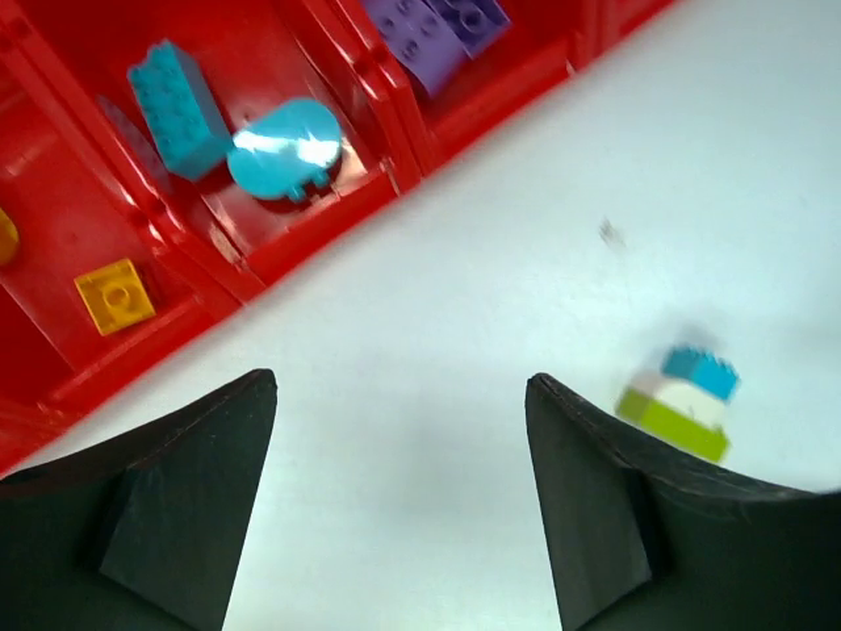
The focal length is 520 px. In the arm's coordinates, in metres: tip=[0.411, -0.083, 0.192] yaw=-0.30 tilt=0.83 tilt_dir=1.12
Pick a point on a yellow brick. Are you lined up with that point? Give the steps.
Yellow brick: at (114, 296)
Spot straight below the gripper: (361, 334)
Gap right in the image ≈ -0.135 m
Gap up in the image ≈ 0.024 m
Image right, in the arm's axes = (cos(yaw), sin(yaw)) = (cos(-0.30), sin(-0.30)) = (0.955, -0.296)
Image up, in the arm's axes = (-sin(yaw), cos(yaw)) = (0.296, 0.955)
Move = gap right × image right + gap up × image up = -0.135 × (0.955, -0.296) + 0.024 × (0.296, 0.955) = (-0.122, 0.063) m
New position = tip + move = (0.411, -0.083) + (-0.122, 0.063) = (0.289, -0.020) m
Distance to move = √((-0.122)² + 0.063²) = 0.137 m
Lined up (within 0.02 m)? 0.137 ≥ 0.02, so no
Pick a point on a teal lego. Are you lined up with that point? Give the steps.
Teal lego: at (191, 134)
Spot straight below the gripper: (361, 334)
Gap right in the image ≈ -0.087 m
Gap up in the image ≈ 0.104 m
Image right, in the arm's axes = (cos(yaw), sin(yaw)) = (cos(-0.30), sin(-0.30)) = (0.955, -0.296)
Image up, in the arm's axes = (-sin(yaw), cos(yaw)) = (0.296, 0.955)
Move = gap right × image right + gap up × image up = -0.087 × (0.955, -0.296) + 0.104 × (0.296, 0.955) = (-0.052, 0.125) m
New position = tip + move = (0.411, -0.083) + (-0.052, 0.125) = (0.359, 0.042) m
Distance to move = √((-0.052)² + 0.125²) = 0.135 m
Lined up (within 0.02 m)? 0.135 ≥ 0.02, so no
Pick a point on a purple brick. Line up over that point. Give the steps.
Purple brick: at (480, 23)
Spot straight below the gripper: (361, 334)
Gap right in the image ≈ 0.065 m
Gap up in the image ≈ 0.178 m
Image right, in the arm's axes = (cos(yaw), sin(yaw)) = (cos(-0.30), sin(-0.30)) = (0.955, -0.296)
Image up, in the arm's axes = (-sin(yaw), cos(yaw)) = (0.296, 0.955)
Move = gap right × image right + gap up × image up = 0.065 × (0.955, -0.296) + 0.178 × (0.296, 0.955) = (0.115, 0.151) m
New position = tip + move = (0.411, -0.083) + (0.115, 0.151) = (0.526, 0.068) m
Distance to move = √(0.115² + 0.151²) = 0.190 m
Lined up before the move (within 0.02 m)? 0.190 ≥ 0.02, so no
